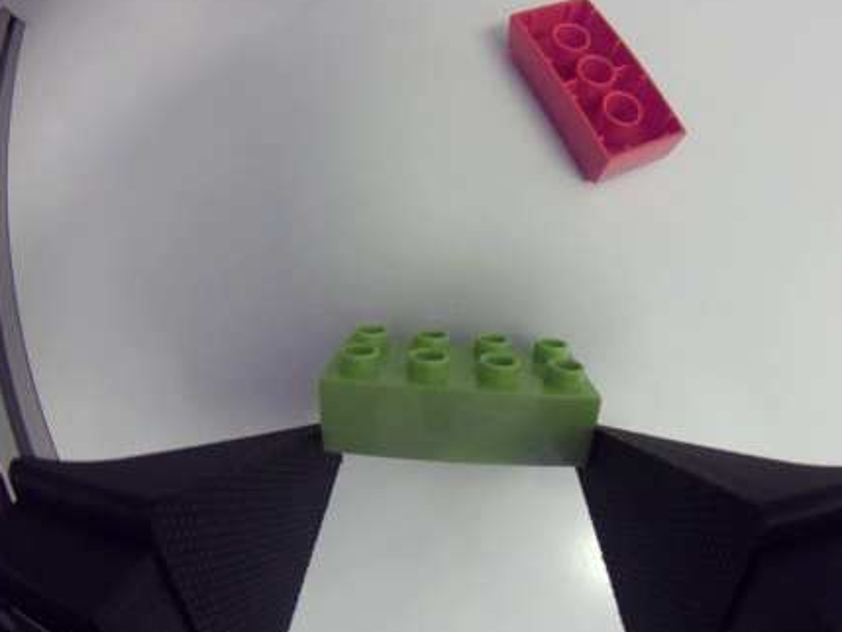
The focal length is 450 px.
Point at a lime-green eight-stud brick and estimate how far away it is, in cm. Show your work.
Pixel: (460, 399)
Opposite edges: (319, 386), (598, 408)
Span in the image = √((598 - 319)² + (408 - 386)²) = 280 px
True span ≈ 6.8 cm
Depth = focal length · true span / span in the image = 450 · 6.8 / 280 = 10.9 cm
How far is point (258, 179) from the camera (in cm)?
14.6
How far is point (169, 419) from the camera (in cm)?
13.8
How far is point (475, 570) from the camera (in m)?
0.131
